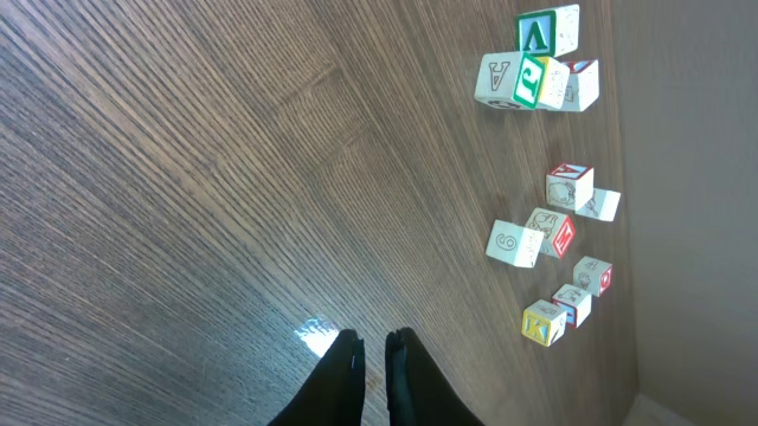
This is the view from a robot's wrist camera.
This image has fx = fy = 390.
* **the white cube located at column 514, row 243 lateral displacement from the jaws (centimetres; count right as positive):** 10.3
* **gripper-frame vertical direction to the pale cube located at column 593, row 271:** down
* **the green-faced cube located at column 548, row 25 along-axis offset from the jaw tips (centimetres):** 21.2
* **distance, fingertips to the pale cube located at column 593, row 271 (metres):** 0.405
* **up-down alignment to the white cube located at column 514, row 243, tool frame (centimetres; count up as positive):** -7.7
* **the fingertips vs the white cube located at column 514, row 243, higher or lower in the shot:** lower
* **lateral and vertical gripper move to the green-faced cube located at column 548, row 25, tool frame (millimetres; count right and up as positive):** (112, 73)
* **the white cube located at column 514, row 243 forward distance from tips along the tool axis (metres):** 0.183
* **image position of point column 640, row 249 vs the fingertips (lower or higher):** higher
